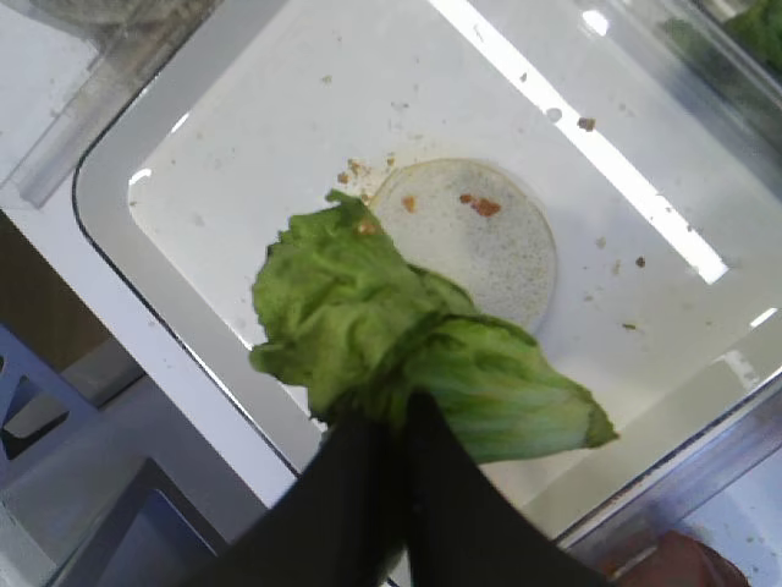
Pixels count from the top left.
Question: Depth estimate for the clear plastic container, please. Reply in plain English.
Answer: I'd estimate 28.5 centimetres.

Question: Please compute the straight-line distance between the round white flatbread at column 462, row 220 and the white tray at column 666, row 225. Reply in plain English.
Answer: My estimate is 8.2 centimetres.

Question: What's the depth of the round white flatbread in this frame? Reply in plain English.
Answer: Approximately 24.6 centimetres.

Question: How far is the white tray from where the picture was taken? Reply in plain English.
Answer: 24.3 centimetres.

